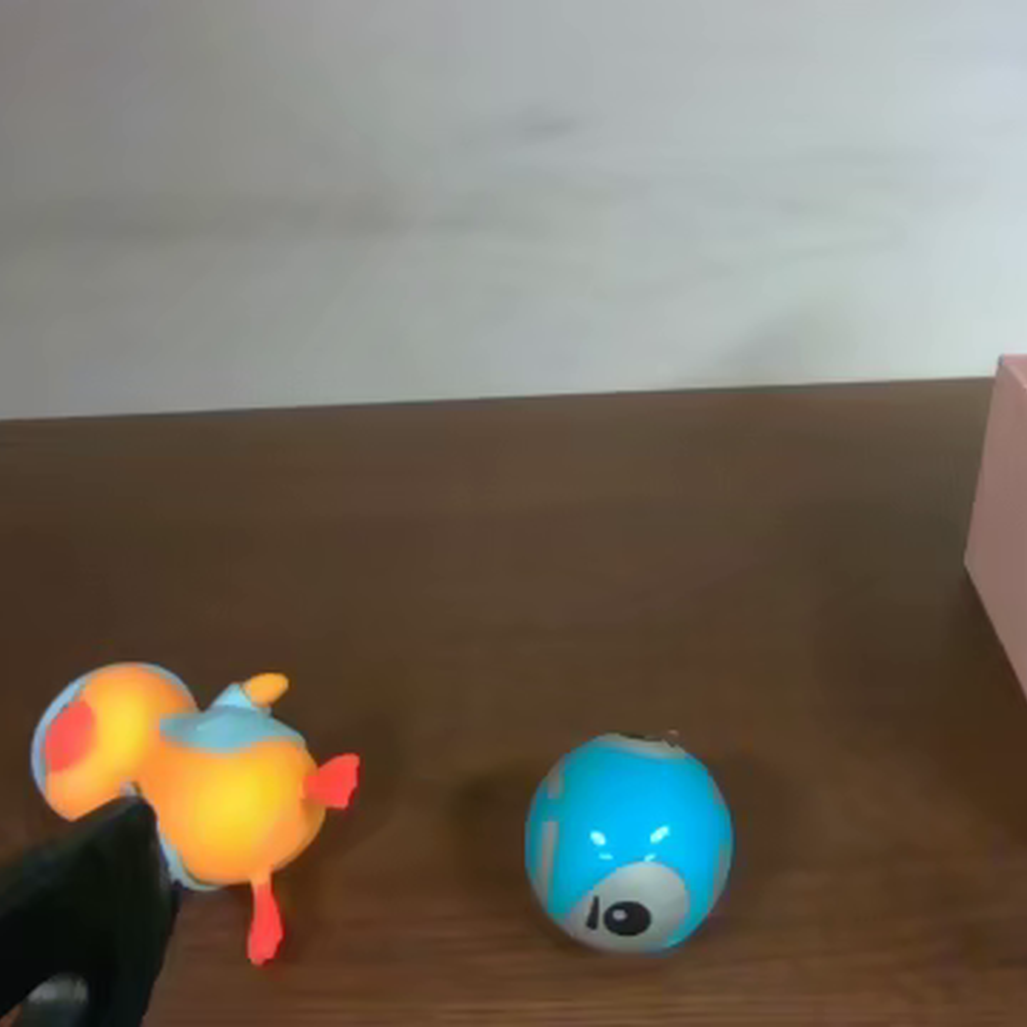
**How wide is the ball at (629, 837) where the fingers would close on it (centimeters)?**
5.7 centimetres.

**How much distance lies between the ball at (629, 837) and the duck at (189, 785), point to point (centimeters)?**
13.2 centimetres.

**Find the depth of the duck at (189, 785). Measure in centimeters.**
27.0 centimetres.

